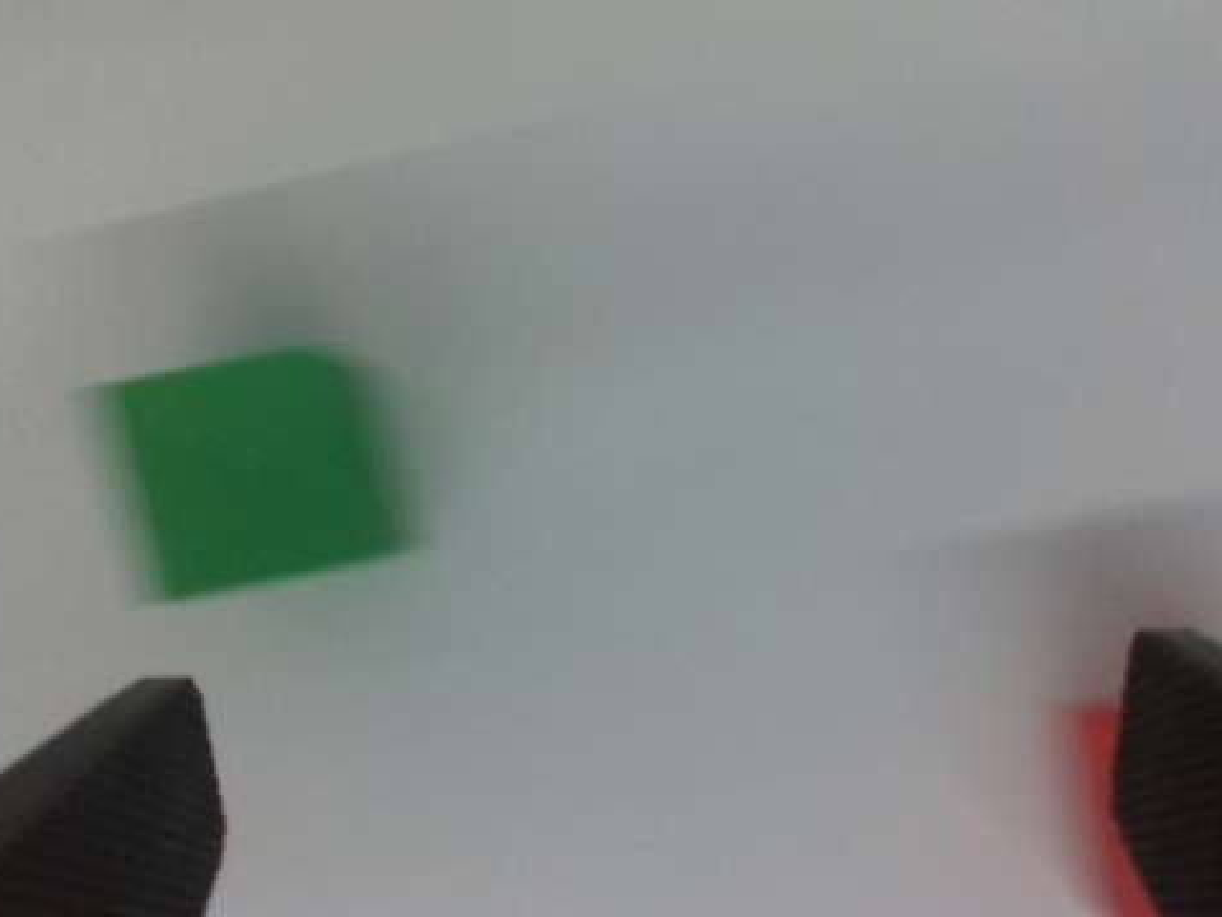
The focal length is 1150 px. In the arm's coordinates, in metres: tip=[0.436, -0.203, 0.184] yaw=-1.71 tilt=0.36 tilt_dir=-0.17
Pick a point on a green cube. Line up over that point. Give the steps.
Green cube: at (253, 444)
Spot straight below the gripper: (626, 579)
Offset right in the picture: about -0.080 m
Offset up in the picture: about 0.037 m
Picture right, in the arm's axes = (cos(yaw), sin(yaw)) = (cos(-1.71), sin(-1.71)) = (-0.139, -0.990)
Picture up, in the arm's axes = (-sin(yaw), cos(yaw)) = (0.990, -0.139)
Move = offset right * picture right + offset up * picture up = -0.080 * (-0.139, -0.990) + 0.037 * (0.990, -0.139) = (0.048, 0.074) m
New position = tip + move = (0.436, -0.203) + (0.048, 0.074) = (0.484, -0.129) m
Length of the move = sqrt(0.048^2 + 0.074^2) = 0.088 m
Lined up already (within 0.02 m)? 0.088 >= 0.02, so no
